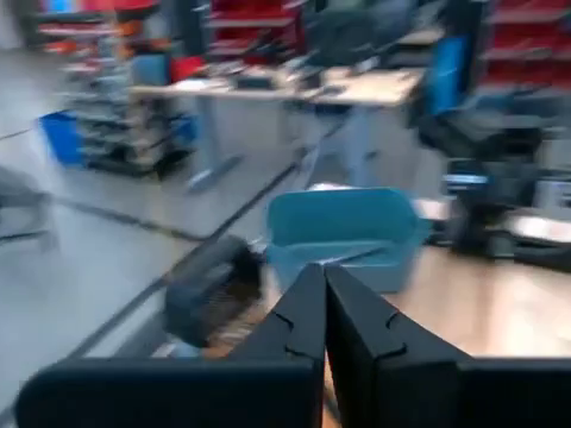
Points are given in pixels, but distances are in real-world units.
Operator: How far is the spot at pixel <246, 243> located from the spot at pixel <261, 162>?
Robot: 2.95 m
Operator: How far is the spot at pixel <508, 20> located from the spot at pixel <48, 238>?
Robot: 4.14 m
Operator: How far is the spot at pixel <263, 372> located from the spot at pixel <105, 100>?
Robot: 3.28 m
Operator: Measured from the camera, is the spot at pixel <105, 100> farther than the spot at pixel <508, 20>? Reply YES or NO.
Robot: NO
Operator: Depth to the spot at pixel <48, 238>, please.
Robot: 2.49 m
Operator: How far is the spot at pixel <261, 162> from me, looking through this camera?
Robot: 3.32 m
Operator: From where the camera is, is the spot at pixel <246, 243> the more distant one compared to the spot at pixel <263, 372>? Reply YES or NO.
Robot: YES
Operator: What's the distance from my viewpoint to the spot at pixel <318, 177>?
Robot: 2.96 m
